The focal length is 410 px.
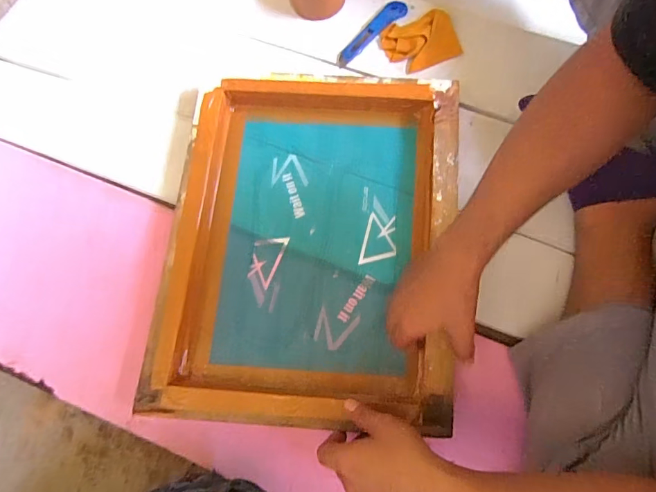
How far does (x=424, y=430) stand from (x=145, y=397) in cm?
32.3

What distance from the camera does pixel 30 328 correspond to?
578mm

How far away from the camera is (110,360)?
1.835 ft

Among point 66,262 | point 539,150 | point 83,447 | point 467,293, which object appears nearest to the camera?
point 539,150

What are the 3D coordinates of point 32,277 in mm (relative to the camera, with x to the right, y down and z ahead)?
(-403, 43, 605)

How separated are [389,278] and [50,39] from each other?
0.647m

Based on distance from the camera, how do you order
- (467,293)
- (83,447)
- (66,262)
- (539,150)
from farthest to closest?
(66,262), (83,447), (467,293), (539,150)

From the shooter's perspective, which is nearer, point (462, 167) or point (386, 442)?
point (386, 442)

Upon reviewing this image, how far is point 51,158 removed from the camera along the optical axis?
2.070 ft

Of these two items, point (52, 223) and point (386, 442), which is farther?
point (52, 223)

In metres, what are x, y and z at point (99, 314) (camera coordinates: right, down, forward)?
(-0.307, 0.093, 0.587)

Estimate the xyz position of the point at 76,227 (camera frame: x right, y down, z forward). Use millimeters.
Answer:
(-354, -26, 618)

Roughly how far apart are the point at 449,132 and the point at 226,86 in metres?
0.320

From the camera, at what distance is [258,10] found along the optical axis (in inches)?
25.95

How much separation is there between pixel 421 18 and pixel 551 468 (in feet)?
2.047

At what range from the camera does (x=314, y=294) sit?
0.544 m

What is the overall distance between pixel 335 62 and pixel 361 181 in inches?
7.88

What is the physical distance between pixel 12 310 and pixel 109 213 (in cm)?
17.2

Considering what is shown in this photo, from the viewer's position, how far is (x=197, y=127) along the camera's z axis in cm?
58.0

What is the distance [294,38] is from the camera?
64.4 cm

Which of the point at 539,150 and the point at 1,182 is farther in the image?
the point at 1,182

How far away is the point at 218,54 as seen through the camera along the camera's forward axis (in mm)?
637

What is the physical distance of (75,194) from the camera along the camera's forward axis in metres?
0.621
